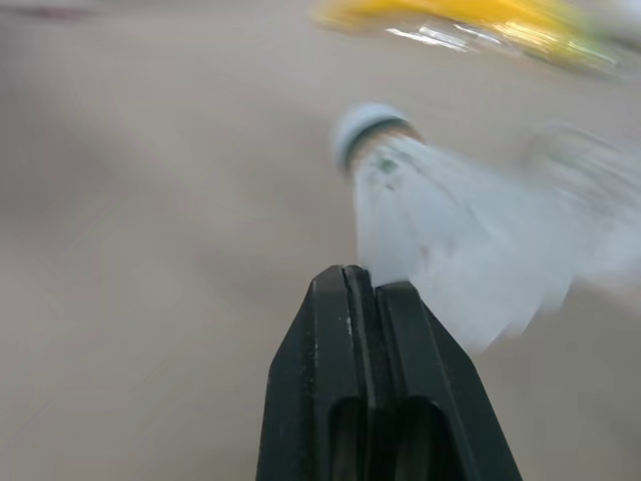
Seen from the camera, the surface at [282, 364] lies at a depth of 6.4 centimeters.
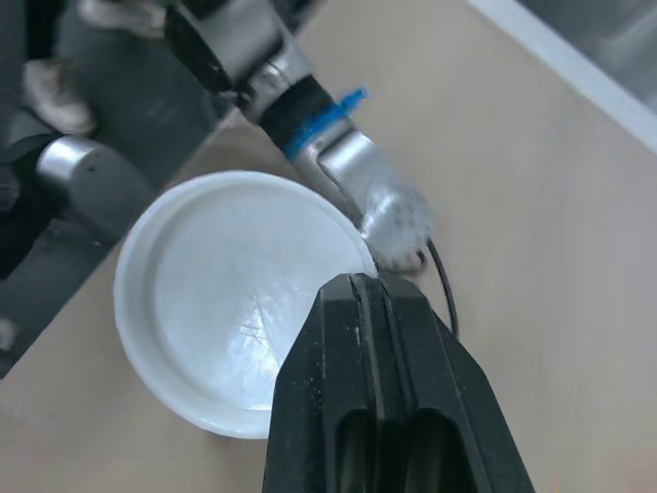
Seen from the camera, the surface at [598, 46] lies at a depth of 73.1 centimeters.
